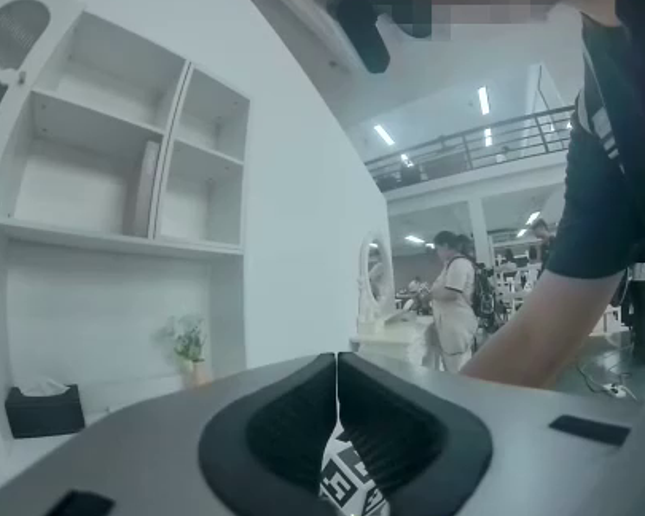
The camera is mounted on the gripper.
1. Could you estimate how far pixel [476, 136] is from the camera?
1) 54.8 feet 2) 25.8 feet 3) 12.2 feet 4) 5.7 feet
3
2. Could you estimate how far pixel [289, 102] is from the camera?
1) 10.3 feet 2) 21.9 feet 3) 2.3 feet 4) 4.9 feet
4
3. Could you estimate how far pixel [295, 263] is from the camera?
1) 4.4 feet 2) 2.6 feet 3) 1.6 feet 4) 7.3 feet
1
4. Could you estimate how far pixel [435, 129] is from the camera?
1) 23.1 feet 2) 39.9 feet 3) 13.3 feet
3
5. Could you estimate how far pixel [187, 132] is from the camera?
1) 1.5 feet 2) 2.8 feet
2
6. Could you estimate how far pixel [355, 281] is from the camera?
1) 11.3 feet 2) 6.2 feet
2
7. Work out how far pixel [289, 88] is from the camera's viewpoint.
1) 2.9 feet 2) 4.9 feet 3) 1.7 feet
2
